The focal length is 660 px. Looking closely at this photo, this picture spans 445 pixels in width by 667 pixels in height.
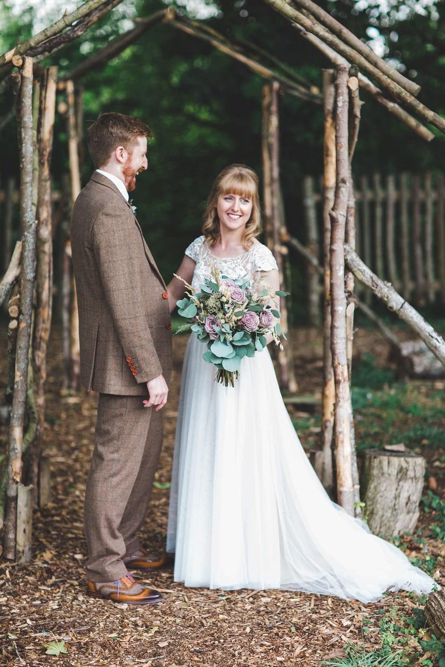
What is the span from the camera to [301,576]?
3.35m

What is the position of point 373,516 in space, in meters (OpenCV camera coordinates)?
(0.88, 1.08, 3.86)

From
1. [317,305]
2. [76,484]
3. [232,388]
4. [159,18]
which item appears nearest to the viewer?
[232,388]

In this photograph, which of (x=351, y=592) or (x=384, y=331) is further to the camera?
(x=384, y=331)

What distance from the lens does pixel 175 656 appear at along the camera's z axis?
275 cm

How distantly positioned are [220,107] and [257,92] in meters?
1.97

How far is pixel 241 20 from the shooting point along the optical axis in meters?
8.49

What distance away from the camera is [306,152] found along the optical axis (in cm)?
1038

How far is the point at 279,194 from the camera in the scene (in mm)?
7145

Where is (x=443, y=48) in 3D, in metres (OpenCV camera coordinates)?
(2.72, -3.51, 8.11)

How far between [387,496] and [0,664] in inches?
88.1

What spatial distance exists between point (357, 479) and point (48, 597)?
1792 millimetres

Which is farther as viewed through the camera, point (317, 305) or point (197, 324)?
point (317, 305)

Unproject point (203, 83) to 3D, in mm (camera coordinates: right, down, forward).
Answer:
(-300, -3873, 10195)

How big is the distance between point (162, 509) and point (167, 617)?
1.43 meters

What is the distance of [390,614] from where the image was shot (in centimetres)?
302

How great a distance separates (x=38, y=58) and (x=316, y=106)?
20.4 feet

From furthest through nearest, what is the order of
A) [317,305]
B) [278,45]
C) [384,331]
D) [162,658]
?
[317,305] > [278,45] > [384,331] > [162,658]

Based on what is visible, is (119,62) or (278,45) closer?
(278,45)

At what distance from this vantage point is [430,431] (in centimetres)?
519

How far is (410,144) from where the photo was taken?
10.2m

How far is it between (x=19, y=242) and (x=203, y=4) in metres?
9.65

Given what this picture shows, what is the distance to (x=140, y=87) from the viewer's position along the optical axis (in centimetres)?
1273
